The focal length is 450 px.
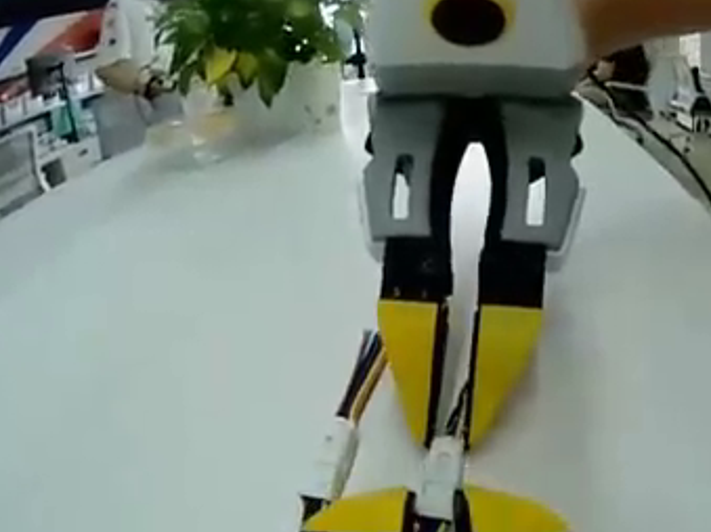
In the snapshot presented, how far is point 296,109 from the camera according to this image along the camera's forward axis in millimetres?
682

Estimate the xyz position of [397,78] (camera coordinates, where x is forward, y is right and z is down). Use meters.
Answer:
(0.153, 0.013, -0.069)

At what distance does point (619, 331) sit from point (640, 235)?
119 millimetres

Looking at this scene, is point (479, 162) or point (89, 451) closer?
point (89, 451)

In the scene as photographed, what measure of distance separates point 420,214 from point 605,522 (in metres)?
0.120

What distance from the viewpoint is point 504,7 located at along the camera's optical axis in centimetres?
11.3

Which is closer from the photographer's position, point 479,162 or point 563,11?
point 563,11

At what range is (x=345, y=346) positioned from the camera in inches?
8.12

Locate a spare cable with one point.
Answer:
(336,445)

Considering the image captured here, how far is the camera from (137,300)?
287mm

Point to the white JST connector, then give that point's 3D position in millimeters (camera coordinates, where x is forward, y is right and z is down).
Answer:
(441,478), at (125, 25, 67)

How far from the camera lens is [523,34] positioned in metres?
0.119

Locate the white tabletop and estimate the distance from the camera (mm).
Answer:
[89, 392], 202 mm

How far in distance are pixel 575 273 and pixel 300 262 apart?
0.569 ft

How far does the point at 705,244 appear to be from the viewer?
0.754 feet

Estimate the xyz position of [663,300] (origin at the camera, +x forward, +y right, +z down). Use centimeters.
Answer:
(18.9, 15.8, 1.7)

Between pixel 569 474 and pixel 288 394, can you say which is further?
pixel 288 394

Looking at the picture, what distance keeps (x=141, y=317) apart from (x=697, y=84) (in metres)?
4.604

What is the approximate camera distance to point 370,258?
0.284 metres

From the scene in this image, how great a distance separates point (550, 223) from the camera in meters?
0.141
